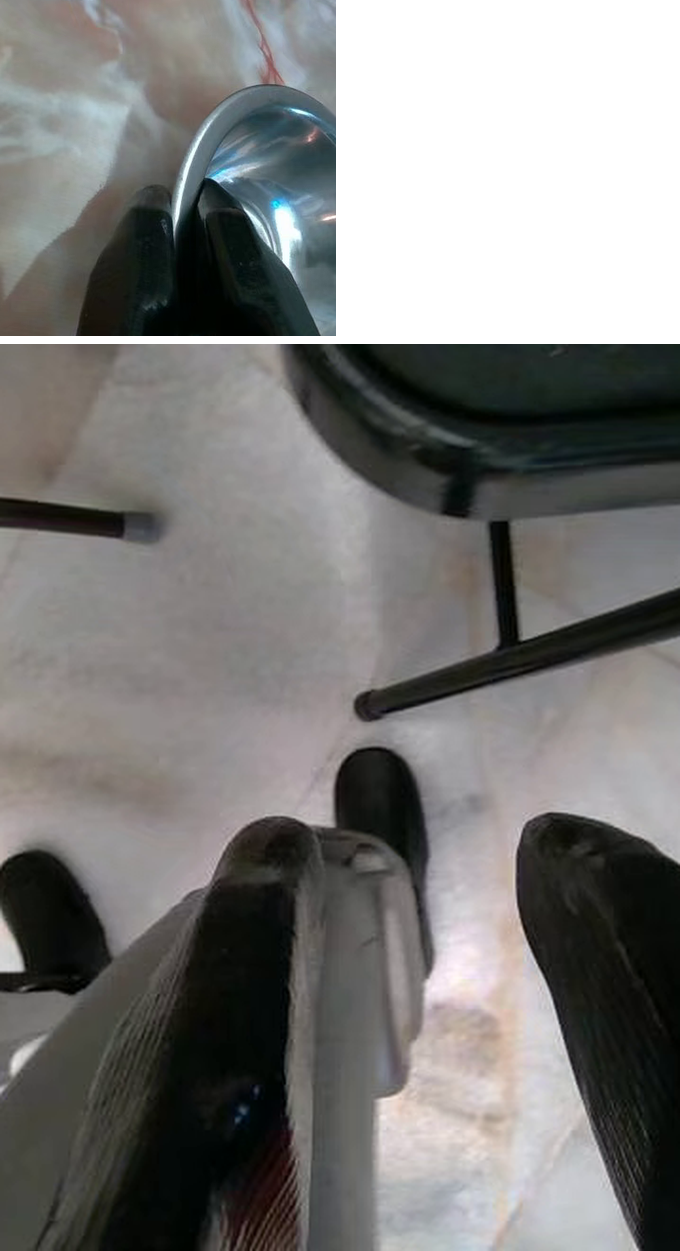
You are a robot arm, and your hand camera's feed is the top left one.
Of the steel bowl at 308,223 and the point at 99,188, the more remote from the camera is the steel bowl at 308,223.
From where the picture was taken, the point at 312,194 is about 6.3 in away.
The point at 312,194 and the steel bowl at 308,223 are 0.6 in apart.
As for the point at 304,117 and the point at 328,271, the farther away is the point at 328,271.
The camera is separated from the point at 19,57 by 5.0 in.
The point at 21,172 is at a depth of 4.4 in.
